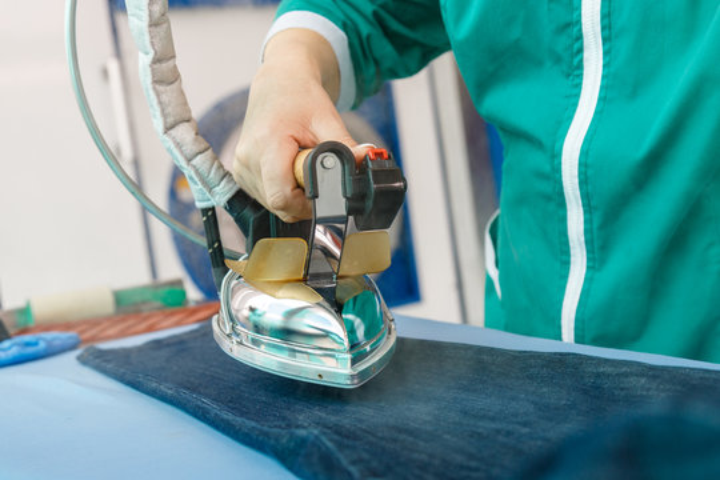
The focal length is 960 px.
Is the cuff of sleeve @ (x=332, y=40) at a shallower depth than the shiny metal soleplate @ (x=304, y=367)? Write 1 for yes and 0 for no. 0
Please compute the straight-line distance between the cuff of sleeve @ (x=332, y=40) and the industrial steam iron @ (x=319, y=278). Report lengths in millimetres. 318
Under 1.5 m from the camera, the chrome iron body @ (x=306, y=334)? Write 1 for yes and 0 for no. 1
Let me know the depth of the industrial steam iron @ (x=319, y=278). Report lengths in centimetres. 69.9
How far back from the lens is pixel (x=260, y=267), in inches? 28.0
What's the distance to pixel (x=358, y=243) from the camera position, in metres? 0.679
